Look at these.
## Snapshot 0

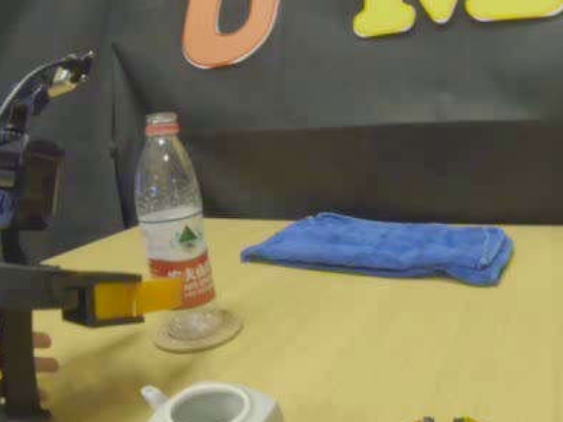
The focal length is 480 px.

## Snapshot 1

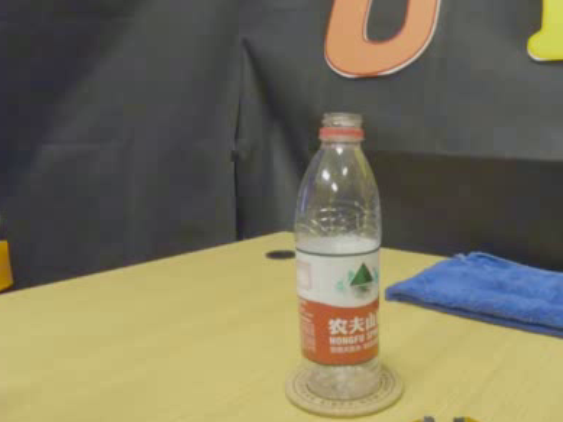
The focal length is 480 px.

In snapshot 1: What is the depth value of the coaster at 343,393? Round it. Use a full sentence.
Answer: The z-distance from the camera to the coaster at 343,393 is 31 centimeters.
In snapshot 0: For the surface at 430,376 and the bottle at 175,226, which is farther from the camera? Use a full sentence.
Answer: Of the surface at 430,376 and the bottle at 175,226, the one farther from the camera is the bottle at 175,226.
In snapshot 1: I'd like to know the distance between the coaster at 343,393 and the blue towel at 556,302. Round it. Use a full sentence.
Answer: Measured in 3D, the distance from the coaster at 343,393 to the blue towel at 556,302 is 27 centimeters.
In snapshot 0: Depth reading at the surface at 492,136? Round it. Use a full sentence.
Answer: The image puts the surface at 492,136 at a depth of 62 centimeters.
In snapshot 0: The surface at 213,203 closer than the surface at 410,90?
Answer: no
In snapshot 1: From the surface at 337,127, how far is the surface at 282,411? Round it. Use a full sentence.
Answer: Going straight from the surface at 337,127 to the surface at 282,411 covers 23 centimeters.
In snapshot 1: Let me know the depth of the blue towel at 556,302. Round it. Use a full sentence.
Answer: The blue towel at 556,302 sits 42 centimeters from the camera.
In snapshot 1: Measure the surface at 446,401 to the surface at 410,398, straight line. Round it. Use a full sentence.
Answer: A straight line from the surface at 446,401 to the surface at 410,398 would be 3 centimeters long.
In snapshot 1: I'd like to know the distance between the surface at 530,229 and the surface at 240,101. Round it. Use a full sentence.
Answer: A string stretched from the surface at 530,229 to the surface at 240,101 would measure 79 centimeters.
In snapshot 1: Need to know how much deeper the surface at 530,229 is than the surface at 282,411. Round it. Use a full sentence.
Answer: Compared with the surface at 282,411, the surface at 530,229 is farther from the lens by 30 centimeters.
